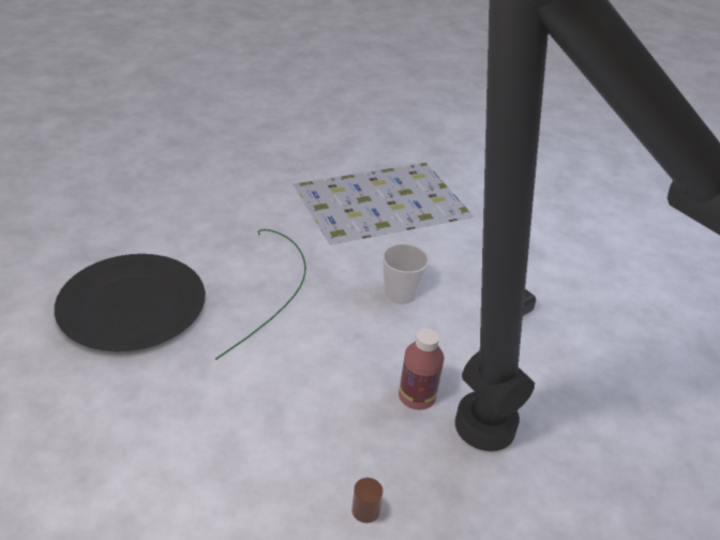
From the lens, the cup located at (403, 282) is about 1161mm away.
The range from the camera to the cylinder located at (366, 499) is 861mm.
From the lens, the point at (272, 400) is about 1022mm away.
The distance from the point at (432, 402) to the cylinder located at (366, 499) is 211mm.
